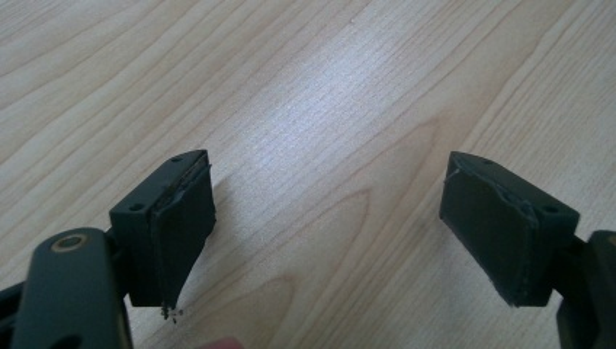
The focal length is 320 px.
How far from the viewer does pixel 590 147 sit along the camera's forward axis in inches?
4.71

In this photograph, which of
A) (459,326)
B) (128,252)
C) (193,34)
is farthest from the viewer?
(193,34)

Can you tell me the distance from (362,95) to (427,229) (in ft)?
0.18

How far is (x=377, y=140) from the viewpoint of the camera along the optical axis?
0.381ft

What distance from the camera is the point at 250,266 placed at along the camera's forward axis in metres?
0.10

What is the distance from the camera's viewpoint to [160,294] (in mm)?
68

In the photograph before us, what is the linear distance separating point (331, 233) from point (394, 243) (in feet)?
0.07

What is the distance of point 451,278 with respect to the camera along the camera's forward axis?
103 mm

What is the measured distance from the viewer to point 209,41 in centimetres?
12.5

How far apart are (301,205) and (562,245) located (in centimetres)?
7.0

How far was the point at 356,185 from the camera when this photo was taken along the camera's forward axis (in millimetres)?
111

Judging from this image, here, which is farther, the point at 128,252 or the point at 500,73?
the point at 500,73

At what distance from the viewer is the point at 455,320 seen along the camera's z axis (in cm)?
10.0

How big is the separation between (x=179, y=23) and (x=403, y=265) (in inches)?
4.95

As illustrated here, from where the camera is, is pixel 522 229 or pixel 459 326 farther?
pixel 459 326

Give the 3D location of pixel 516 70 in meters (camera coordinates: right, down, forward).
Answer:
(0.086, -0.042, 0.128)

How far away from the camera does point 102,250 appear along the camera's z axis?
0.06 metres

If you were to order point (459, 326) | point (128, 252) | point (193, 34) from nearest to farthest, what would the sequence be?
point (128, 252), point (459, 326), point (193, 34)

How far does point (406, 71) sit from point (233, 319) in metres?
0.11

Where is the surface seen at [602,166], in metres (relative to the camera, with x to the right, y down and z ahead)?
(0.111, -0.003, 0.118)

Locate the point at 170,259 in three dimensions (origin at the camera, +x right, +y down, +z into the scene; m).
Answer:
(-0.031, 0.019, 0.071)

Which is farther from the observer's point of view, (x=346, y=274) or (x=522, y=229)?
(x=346, y=274)
